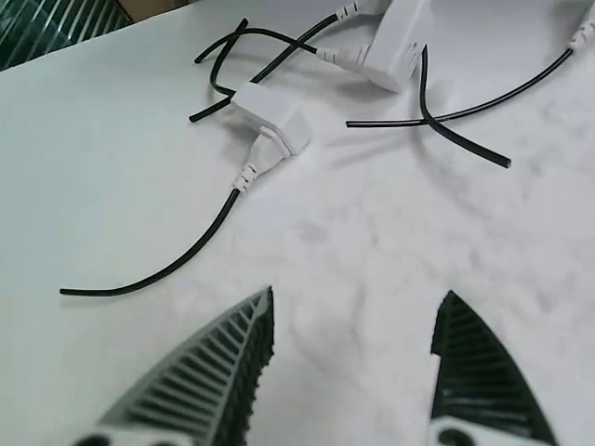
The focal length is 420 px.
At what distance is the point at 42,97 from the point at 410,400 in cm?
37.0

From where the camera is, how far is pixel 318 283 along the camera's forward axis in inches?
7.60

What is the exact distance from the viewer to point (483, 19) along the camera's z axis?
0.805ft

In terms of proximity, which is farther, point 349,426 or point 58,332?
point 58,332

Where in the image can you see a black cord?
[219,219]

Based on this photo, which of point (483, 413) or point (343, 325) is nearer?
point (483, 413)

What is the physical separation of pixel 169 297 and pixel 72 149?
16.7 centimetres

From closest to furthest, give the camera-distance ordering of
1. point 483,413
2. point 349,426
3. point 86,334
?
point 483,413
point 349,426
point 86,334

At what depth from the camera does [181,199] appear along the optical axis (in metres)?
0.251

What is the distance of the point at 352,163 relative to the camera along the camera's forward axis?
223mm

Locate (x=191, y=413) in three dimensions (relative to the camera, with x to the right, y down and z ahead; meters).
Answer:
(-0.020, 0.040, 0.086)

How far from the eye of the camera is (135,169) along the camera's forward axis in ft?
0.913

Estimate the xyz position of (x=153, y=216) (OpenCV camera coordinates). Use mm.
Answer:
(-81, -1, 250)

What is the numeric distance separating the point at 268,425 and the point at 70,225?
0.182 meters

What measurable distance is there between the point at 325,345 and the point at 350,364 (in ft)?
0.042

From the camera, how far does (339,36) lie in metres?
0.286

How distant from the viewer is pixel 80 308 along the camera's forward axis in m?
0.231

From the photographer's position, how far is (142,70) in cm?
33.6
